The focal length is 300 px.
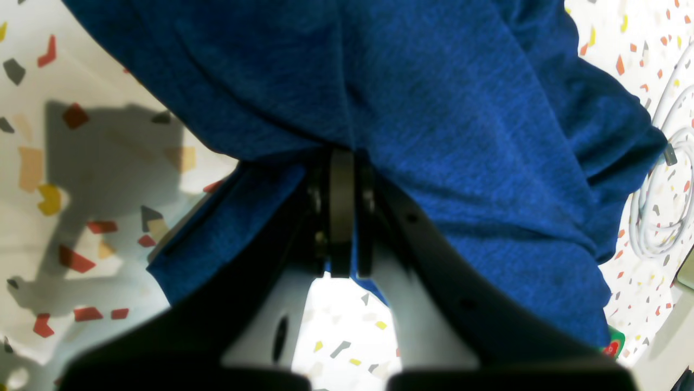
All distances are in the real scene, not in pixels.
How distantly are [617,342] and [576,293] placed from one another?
21.4 cm

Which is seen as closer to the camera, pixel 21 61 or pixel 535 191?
pixel 21 61

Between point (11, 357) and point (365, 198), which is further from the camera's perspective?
point (11, 357)

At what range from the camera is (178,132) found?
0.403 ft

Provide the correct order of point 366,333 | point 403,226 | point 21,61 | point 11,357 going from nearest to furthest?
1. point 403,226
2. point 21,61
3. point 11,357
4. point 366,333

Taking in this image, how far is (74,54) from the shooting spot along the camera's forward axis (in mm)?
105

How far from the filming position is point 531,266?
0.15 meters

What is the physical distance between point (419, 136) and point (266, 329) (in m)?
0.10

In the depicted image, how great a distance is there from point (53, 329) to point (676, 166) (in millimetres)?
460

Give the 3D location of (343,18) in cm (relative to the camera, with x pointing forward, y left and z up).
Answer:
(11.2, 0.1, 6.7)

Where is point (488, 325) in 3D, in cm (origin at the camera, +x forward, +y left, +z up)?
(5.3, -2.5, -2.3)

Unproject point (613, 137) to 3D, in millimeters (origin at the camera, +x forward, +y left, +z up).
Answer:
(169, -153, 33)

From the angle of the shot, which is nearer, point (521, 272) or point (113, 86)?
point (113, 86)

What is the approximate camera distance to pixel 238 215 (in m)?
0.13

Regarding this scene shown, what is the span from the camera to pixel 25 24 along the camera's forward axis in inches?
3.85

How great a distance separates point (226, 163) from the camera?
0.13 m

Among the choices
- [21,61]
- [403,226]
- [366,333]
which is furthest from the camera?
[366,333]

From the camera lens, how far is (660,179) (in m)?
0.26

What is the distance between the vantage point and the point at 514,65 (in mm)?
133

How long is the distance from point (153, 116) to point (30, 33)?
0.142 ft

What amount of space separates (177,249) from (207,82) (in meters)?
0.07

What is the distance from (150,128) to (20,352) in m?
0.11

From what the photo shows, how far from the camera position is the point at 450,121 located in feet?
0.41
